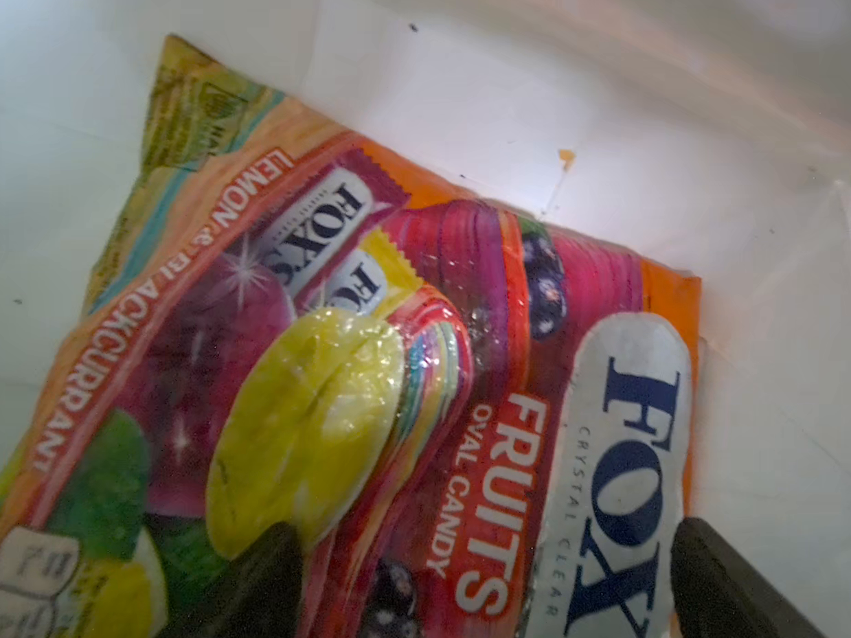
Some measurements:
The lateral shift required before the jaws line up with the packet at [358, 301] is 3 centimeters left.
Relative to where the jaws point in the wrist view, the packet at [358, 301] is 4 centimeters up.
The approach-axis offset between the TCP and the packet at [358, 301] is 3 centimeters.
